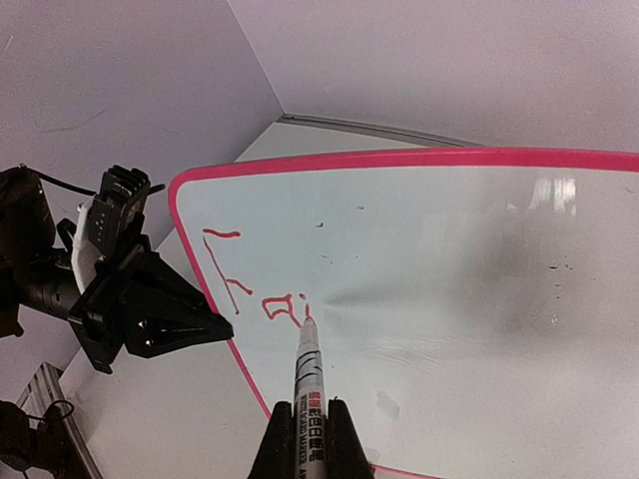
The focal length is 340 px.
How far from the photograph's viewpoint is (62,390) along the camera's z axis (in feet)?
1.57

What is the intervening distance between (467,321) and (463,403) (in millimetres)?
67

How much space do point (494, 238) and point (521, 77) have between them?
384 mm

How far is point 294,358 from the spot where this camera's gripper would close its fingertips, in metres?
0.13

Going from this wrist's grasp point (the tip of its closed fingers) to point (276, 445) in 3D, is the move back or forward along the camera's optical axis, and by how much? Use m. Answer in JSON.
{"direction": "back", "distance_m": 0.023}

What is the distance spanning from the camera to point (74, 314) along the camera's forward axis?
183mm

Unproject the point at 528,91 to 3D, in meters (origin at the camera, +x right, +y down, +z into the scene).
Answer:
(0.291, -0.200, 0.371)

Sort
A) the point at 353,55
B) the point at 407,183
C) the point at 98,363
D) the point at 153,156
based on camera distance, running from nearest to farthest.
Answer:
1. the point at 407,183
2. the point at 98,363
3. the point at 353,55
4. the point at 153,156

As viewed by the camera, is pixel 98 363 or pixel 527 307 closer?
pixel 527 307

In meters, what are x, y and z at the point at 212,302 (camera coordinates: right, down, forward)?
(-0.068, 0.043, 0.226)

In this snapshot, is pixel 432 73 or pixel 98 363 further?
pixel 432 73

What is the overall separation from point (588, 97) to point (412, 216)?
39.5cm

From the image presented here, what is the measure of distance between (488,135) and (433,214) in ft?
1.46

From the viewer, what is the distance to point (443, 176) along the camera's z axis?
0.12 m

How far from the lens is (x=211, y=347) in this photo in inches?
17.12

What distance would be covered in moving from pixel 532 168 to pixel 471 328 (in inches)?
3.12

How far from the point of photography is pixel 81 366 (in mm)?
499

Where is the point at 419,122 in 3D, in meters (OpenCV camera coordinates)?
(0.185, -0.203, 0.551)

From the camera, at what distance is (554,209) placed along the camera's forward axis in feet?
0.34

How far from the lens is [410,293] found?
0.15m

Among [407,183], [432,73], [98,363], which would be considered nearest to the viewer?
[407,183]

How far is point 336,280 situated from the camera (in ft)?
0.55

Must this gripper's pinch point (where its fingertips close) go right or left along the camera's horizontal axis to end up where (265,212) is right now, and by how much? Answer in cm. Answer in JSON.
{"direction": "left", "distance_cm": 2.5}

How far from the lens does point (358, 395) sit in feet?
0.69

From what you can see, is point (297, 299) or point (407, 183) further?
point (297, 299)

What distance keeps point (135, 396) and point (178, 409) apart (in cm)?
9.0

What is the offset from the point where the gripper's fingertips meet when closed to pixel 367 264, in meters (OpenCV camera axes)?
(0.023, -0.040, 0.059)
